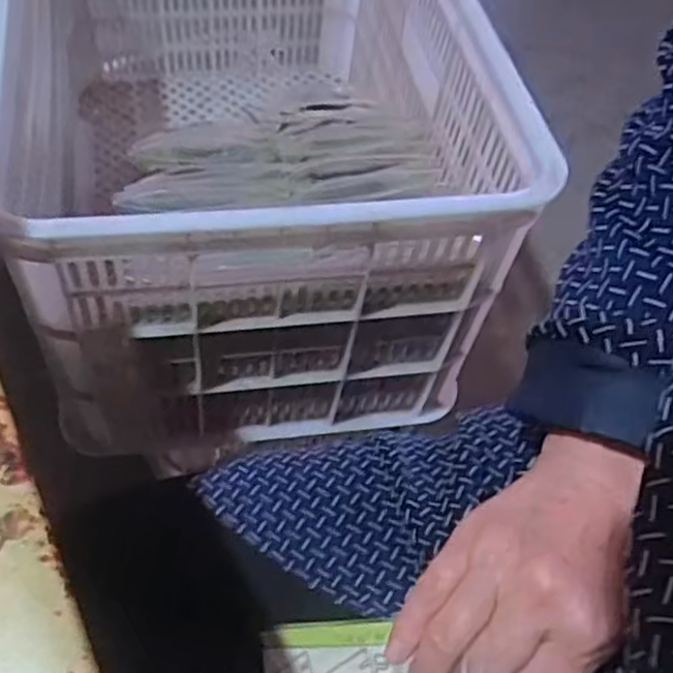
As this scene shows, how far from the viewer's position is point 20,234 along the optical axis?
478 mm

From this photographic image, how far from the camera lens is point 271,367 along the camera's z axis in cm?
67.5

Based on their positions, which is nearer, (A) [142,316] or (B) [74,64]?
(A) [142,316]

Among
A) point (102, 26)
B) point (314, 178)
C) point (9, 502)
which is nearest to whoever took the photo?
point (9, 502)

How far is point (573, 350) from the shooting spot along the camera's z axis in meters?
0.354

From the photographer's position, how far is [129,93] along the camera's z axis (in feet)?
3.400

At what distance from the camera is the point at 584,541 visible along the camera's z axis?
0.315m

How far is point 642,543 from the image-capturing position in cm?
22.8

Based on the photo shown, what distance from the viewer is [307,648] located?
45.0cm

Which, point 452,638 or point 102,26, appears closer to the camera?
point 452,638

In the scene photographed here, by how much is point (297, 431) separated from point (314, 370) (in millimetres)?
100

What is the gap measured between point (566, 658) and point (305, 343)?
0.374 metres

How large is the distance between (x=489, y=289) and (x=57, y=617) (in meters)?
0.470

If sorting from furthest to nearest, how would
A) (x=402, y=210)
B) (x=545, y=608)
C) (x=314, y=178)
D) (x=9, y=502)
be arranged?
(x=314, y=178)
(x=402, y=210)
(x=545, y=608)
(x=9, y=502)

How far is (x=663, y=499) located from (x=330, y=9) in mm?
925

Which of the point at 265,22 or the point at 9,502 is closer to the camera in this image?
the point at 9,502

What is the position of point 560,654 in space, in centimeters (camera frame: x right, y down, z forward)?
(8.8, 12.6, 30.2)

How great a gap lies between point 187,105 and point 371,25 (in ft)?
0.877

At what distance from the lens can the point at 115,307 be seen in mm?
564

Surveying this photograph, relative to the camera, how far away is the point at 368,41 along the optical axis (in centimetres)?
99.3

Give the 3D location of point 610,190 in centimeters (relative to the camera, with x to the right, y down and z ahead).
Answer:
(13.9, -7.4, 39.9)

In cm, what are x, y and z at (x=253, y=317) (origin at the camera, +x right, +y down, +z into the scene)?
(-6.7, -1.5, 60.0)

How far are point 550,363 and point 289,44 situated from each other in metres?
0.833
